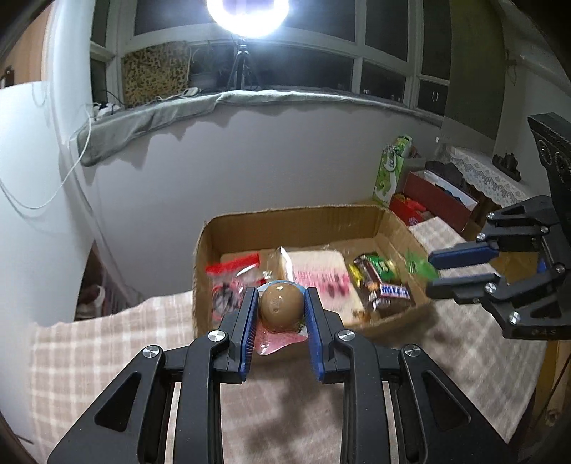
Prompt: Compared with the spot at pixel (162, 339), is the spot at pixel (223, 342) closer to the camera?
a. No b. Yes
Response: b. Yes

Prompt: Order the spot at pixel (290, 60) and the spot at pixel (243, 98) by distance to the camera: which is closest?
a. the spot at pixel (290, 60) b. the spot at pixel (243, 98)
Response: b. the spot at pixel (243, 98)

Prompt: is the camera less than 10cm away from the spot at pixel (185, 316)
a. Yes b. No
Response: b. No

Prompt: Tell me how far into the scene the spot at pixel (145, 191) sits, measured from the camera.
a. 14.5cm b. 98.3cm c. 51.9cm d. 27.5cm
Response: c. 51.9cm

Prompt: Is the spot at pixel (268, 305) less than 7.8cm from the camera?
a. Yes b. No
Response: b. No

